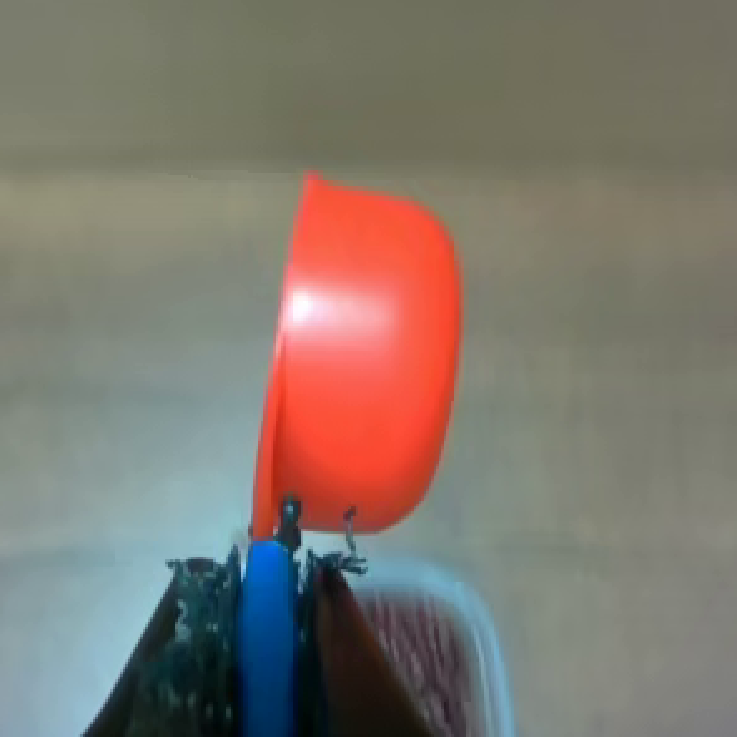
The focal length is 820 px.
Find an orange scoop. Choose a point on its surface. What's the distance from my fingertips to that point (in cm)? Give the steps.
Where the fingertips would meet: pixel (284, 606), depth ≈ 9.5 cm
Orange scoop: pixel (369, 322), depth ≈ 12.4 cm
Forward = object depth − fingertip depth = 12.4 − 9.5 = 2.9 cm
Right of the fingertips ≈ 1.3 cm
Down from the fingertips ≈ -3.3 cm
Straight-line distance = √(forward² + right² + down²) = √(2.9² + 1.3² + (-3.3)²) = 4.6 cm
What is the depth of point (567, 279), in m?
0.52
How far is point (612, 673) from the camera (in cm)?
42.3
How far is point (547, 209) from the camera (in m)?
0.54
